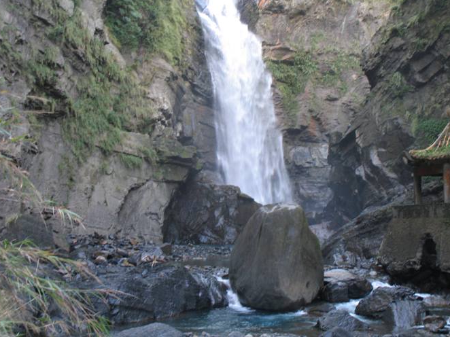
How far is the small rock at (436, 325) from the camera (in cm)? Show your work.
Edge pixels: (423, 323), (446, 323)
Actual size ≈ 37.6 cm
Size in pixels = 446 - 423 = 23 px
Focal length ≈ 470 px
Depth = focal length · actual size / size in pixels = 470 · 37.6 / 23 = 768.3 cm
